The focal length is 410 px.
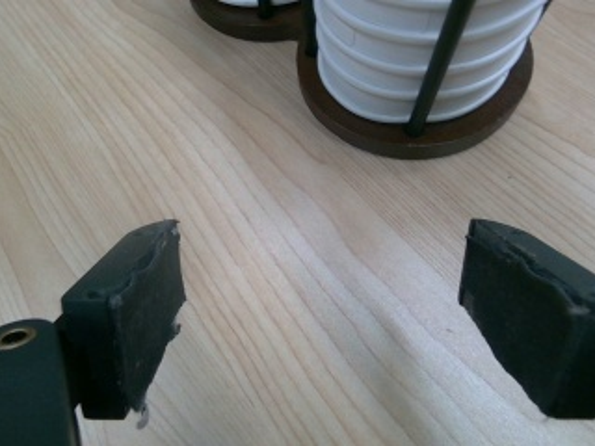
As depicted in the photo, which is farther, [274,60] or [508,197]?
[274,60]

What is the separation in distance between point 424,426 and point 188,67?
199mm

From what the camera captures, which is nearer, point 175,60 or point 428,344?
point 428,344

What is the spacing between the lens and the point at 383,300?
157mm

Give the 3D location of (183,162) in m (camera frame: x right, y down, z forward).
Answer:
(-0.054, -0.029, 0.191)

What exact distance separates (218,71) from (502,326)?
0.184 m

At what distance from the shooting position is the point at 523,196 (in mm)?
169

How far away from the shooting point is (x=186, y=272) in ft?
0.554

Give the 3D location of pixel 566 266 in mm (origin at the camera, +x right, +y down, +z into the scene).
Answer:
(49, 8, 75)

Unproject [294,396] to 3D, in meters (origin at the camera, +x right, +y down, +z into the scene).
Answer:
(-0.001, 0.063, 0.146)

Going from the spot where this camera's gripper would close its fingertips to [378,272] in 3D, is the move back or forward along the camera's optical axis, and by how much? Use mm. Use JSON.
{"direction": "forward", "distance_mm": 49}

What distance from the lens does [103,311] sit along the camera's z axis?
6.2cm

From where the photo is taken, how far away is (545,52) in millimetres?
198

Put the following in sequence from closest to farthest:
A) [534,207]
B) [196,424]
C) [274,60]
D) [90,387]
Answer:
[90,387] → [196,424] → [534,207] → [274,60]

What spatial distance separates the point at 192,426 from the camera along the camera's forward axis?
14.5cm

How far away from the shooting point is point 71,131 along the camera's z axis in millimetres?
206

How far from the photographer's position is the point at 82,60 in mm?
225

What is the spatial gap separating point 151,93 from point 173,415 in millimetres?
156

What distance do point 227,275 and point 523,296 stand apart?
115 mm

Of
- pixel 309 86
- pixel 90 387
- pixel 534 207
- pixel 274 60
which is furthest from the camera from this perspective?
pixel 274 60

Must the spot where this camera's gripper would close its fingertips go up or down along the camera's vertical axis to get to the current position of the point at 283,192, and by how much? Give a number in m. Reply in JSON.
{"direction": "up", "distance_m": 0.020}

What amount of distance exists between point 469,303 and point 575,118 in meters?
0.136

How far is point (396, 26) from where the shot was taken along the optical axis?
0.429 ft

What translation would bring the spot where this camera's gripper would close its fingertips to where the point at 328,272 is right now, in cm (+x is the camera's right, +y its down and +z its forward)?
(0.6, 1.3, 5.1)

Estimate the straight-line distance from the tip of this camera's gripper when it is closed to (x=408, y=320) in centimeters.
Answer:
6.2
